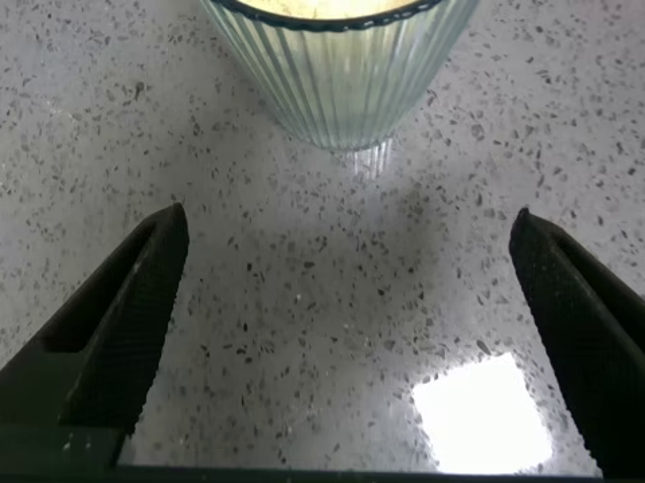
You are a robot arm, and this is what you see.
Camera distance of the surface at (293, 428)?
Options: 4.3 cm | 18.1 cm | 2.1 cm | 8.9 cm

18.1 cm

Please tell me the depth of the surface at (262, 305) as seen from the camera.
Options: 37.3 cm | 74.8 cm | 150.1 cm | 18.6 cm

18.6 cm

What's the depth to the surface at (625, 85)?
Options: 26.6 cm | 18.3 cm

18.3 cm

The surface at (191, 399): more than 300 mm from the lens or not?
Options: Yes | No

No

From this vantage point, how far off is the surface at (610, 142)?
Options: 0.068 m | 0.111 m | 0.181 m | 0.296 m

0.181 m

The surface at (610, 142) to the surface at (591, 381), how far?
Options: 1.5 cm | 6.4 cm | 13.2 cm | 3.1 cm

13.2 cm

